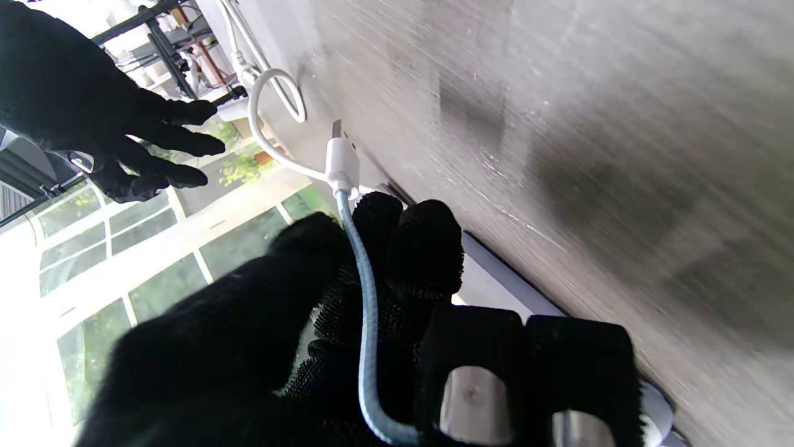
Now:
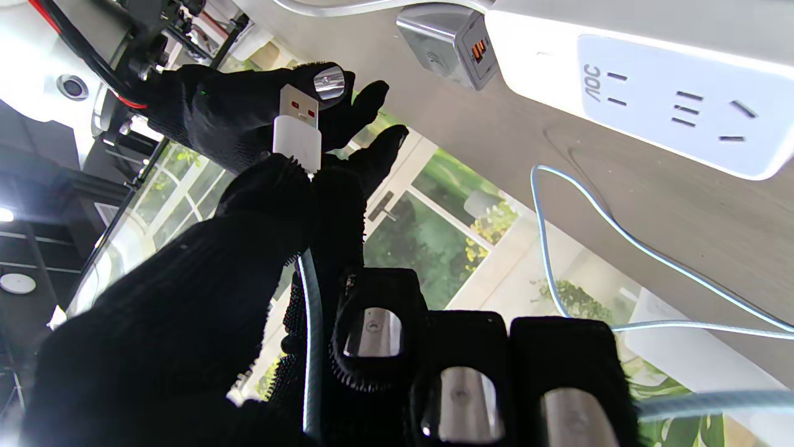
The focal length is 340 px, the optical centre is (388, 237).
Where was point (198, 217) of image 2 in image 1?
[107, 249]
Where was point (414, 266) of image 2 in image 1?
hidden
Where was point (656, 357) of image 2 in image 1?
out of view
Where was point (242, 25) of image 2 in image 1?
[238, 92]
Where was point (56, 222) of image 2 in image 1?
out of view
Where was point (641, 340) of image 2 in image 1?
out of view
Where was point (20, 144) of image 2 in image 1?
out of view
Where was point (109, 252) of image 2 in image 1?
out of view
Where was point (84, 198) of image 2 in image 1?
out of view
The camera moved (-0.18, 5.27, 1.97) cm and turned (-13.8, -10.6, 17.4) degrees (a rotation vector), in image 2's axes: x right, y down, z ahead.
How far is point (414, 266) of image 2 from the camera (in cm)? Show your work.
In image 1: hidden, so can't triangulate
Depth by eye ≈ 64.0 cm
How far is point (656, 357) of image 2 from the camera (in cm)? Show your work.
In image 1: out of view, so can't triangulate
Depth by eye ≈ 43.6 cm
